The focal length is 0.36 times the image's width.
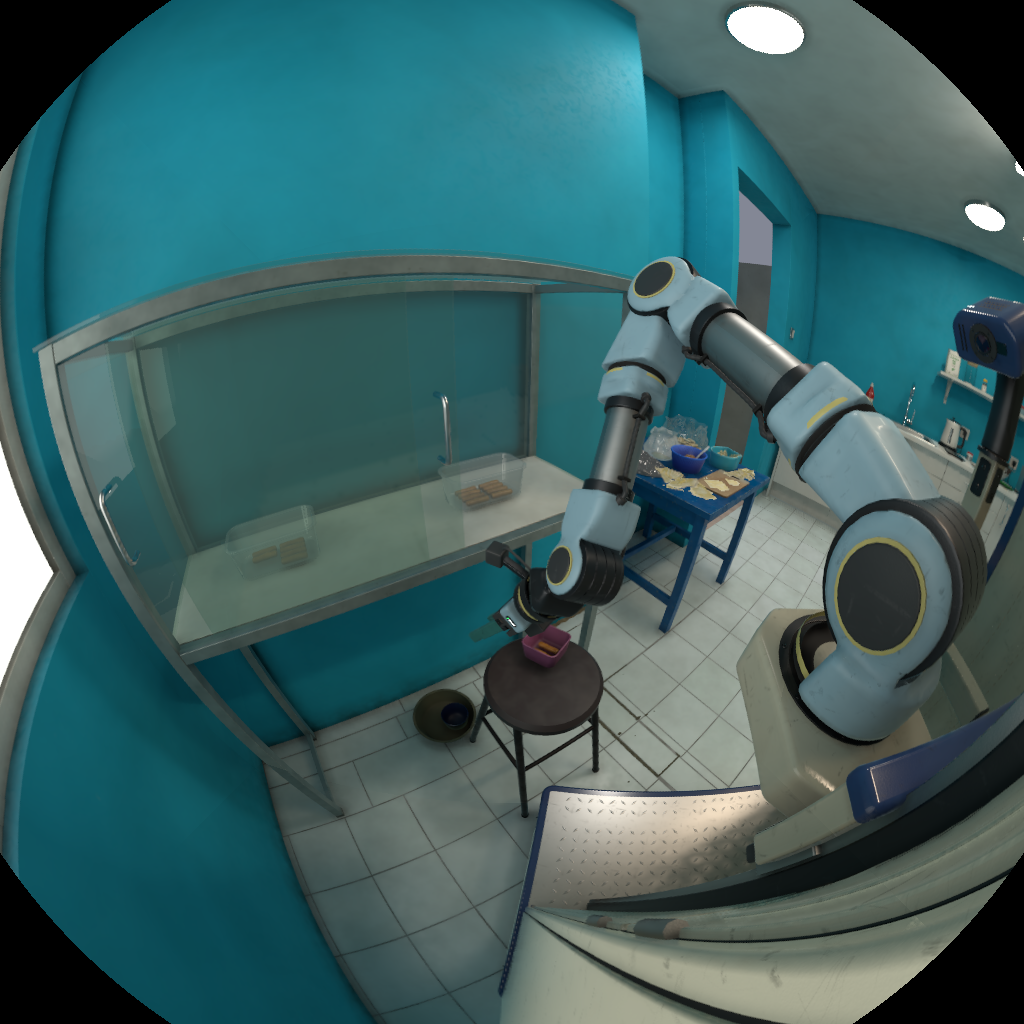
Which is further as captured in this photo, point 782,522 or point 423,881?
point 782,522

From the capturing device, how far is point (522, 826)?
2.519 ft

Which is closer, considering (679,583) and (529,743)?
(529,743)

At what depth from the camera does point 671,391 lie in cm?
170.9

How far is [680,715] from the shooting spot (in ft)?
3.480

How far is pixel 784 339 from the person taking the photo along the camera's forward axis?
1.793 m

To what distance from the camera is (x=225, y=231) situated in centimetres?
37.5

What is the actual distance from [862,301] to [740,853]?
3508mm

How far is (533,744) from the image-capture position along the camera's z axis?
100.8cm

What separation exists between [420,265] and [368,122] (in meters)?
0.506

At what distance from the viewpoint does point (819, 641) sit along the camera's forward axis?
234 mm

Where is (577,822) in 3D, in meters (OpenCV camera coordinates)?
(0.158, 0.748, 0.663)

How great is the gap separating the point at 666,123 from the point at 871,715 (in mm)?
2159

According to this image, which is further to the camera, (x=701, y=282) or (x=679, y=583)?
(x=679, y=583)

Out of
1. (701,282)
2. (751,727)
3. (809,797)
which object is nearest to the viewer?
(809,797)

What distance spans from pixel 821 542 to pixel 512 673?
2.459 meters

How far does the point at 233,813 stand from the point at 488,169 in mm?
1595

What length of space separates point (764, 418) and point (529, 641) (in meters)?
0.658

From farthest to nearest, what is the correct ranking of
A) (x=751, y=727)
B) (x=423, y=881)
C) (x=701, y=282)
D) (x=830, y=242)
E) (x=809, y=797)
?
(x=830, y=242), (x=423, y=881), (x=701, y=282), (x=751, y=727), (x=809, y=797)

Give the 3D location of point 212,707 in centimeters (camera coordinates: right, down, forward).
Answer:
(-49.3, 32.2, 40.8)

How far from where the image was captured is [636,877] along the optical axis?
516 millimetres

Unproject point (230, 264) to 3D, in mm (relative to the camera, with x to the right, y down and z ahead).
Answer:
(-496, -436, 414)

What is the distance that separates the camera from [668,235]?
1249mm
